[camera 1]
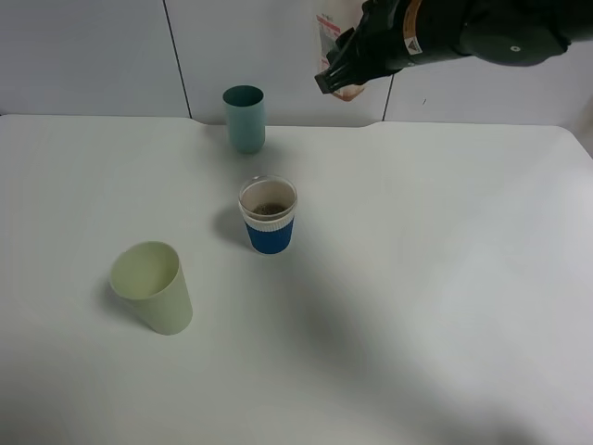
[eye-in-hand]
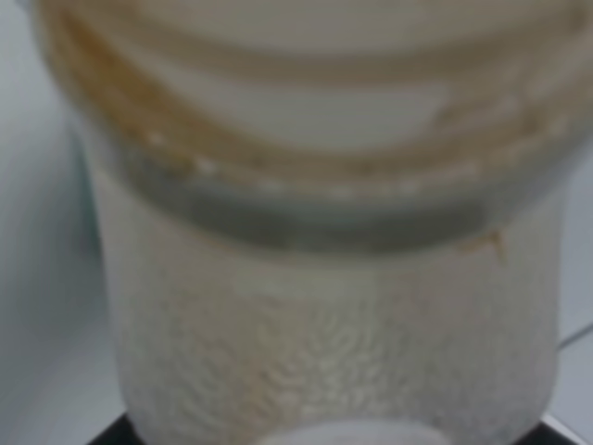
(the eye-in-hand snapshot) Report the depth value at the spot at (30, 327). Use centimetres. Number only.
29.2
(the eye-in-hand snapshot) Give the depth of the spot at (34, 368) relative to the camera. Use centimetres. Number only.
28.2
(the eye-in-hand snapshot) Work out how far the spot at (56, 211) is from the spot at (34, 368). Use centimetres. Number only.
9.6
